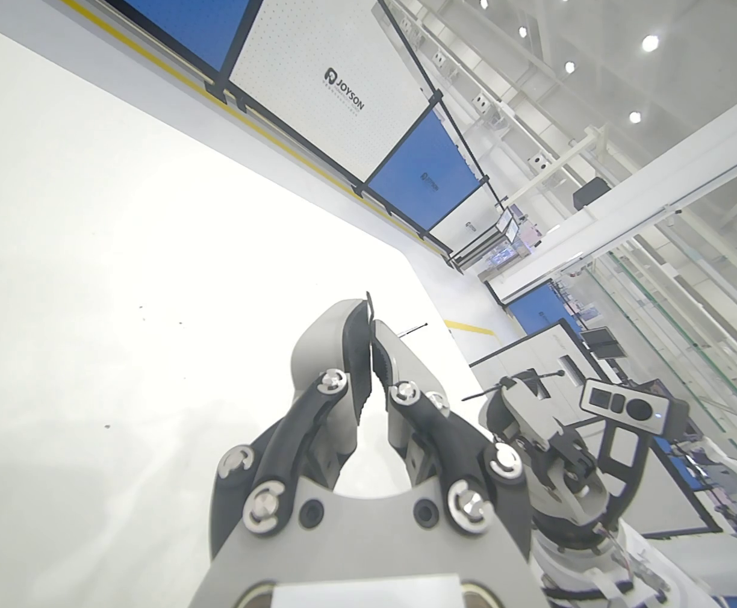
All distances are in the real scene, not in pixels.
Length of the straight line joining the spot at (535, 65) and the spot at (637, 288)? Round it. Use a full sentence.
The segment joining the spot at (535, 65) and the spot at (637, 288) has a length of 3.8 m.
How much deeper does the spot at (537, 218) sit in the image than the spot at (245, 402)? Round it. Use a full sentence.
The camera's distance to the spot at (537, 218) is greater than its distance to the spot at (245, 402) by 4.1 m.
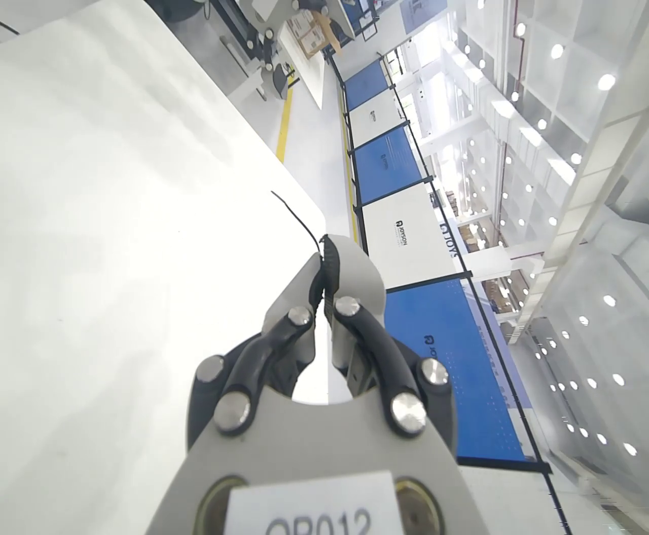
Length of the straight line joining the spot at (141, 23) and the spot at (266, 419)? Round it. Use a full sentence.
The segment joining the spot at (141, 23) and the spot at (266, 419) has a length of 0.5 m.
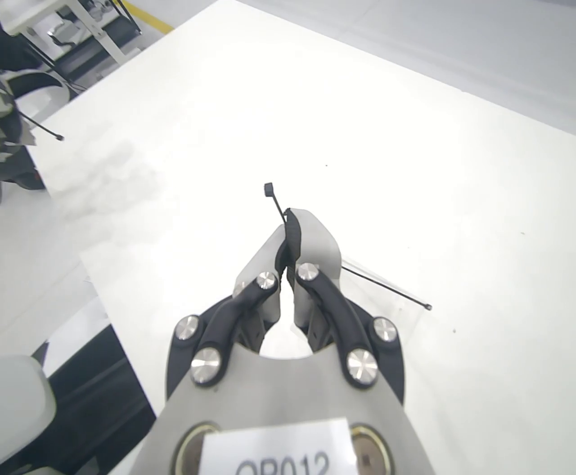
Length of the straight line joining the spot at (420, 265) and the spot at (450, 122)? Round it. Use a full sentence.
The segment joining the spot at (420, 265) and the spot at (450, 122) has a length of 0.2 m.
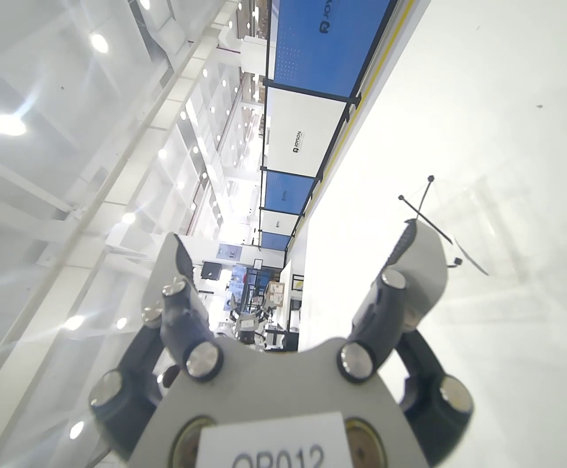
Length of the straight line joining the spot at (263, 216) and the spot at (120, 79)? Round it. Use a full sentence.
The segment joining the spot at (263, 216) and the spot at (120, 79) has a length of 3.5 m.
